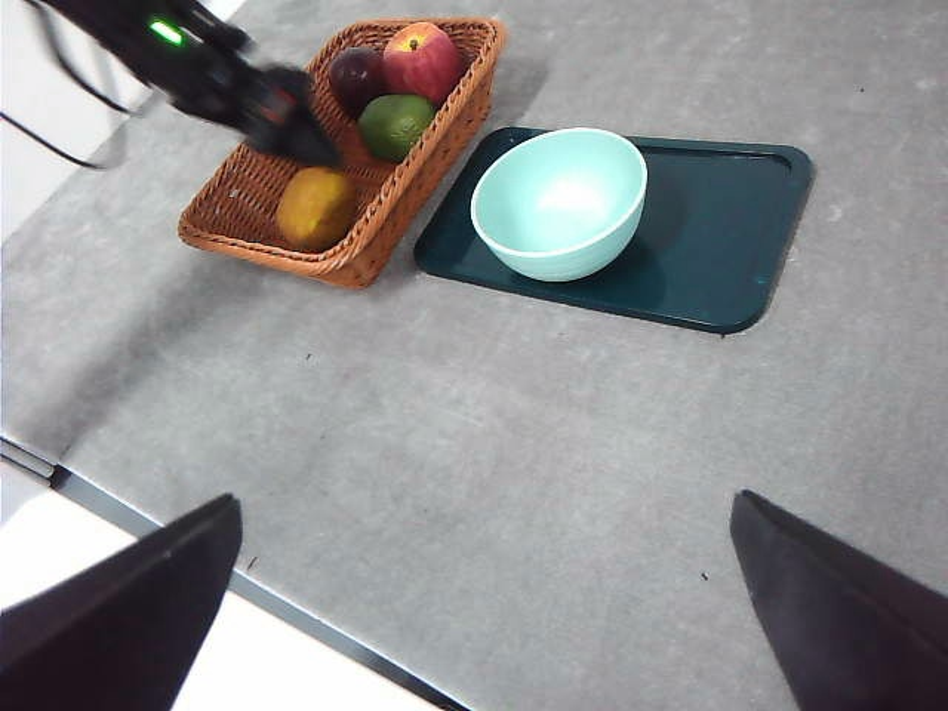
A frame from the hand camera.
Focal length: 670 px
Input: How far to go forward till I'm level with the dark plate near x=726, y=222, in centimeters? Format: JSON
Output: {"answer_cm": 36.0}
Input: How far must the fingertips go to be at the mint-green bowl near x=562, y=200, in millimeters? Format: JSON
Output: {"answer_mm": 411}
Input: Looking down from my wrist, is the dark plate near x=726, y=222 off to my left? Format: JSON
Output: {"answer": false}
